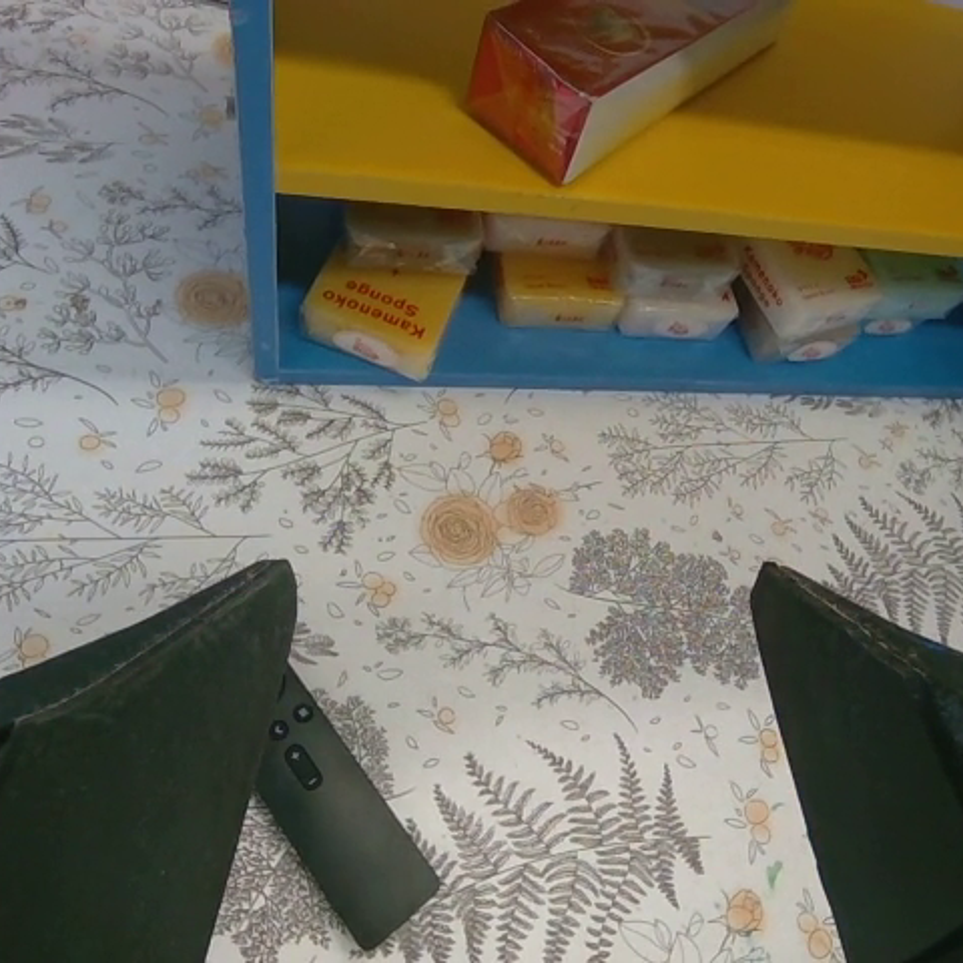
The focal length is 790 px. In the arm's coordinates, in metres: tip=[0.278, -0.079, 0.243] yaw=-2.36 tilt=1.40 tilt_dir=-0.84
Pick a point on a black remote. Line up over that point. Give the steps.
Black remote: pixel (344, 831)
Where the gripper would land: (377, 776)
Error right in the image ~ -0.013 m
Error up in the image ~ -0.024 m
Image right, in the arm's axes = (cos(yaw), sin(yaw)) = (cos(-2.36), sin(-2.36)) = (-0.710, -0.704)
Image up, in the arm's axes = (-sin(yaw), cos(yaw)) = (0.704, -0.710)
Move = error right * image right + error up * image up = -0.013 * (-0.710, -0.704) + (-0.024) * (0.704, -0.710) = (-0.008, 0.026) m
Goal = tip + move = (0.278, -0.079) + (-0.008, 0.026) = (0.270, -0.053) m
Distance to move = sqrt((-0.008)**2 + 0.026**2) = 0.027 m
Already lined up (within 0.02 m)? 0.027 >= 0.02, so no
